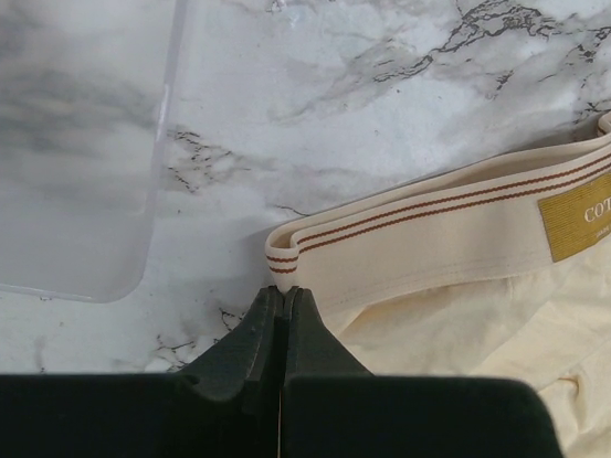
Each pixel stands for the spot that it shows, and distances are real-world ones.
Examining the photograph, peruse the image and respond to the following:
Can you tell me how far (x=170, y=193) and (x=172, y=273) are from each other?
2.8 centimetres

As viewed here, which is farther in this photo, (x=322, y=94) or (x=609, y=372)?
(x=609, y=372)

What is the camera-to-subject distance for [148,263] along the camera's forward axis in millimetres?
147

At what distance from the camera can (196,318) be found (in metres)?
0.157

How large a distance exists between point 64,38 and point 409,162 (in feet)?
0.373

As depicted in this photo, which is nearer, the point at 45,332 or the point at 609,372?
the point at 45,332

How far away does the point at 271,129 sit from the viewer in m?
0.142

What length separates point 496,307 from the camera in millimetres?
178

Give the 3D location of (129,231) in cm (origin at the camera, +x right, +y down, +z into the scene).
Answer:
(-5.8, 0.1, 14.2)

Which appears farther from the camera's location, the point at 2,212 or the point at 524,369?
the point at 524,369

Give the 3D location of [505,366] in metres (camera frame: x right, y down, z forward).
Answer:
(0.092, 0.063, 0.195)

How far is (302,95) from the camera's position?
0.460ft

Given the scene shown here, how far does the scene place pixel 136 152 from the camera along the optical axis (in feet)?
0.441

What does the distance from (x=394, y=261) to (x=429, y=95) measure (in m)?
0.059

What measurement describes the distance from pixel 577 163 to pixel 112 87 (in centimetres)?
14.8

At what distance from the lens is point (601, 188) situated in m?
0.148

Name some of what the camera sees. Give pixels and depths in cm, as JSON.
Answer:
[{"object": "underwear", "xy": [470, 238], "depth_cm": 15.6}]

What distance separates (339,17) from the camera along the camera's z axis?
0.444 ft
